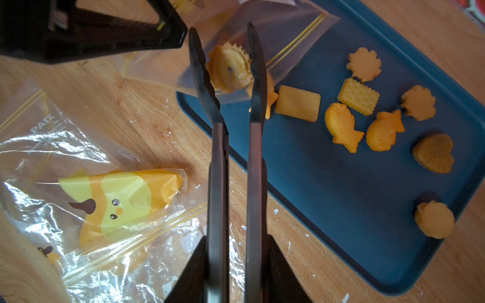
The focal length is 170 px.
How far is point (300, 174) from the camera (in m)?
0.226
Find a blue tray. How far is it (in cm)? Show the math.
Location: (341, 209)
Edges: (297, 219), (431, 61)
Apparent size = sqrt((431 - 297)^2 + (219 - 61)^2) = 207 px
Physical size: about 27.2 cm
Distance = focal length * physical size / apparent size = 170 * 27.2 / 207 = 22.3 cm
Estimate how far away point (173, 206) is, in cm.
20.9
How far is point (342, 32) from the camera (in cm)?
24.1
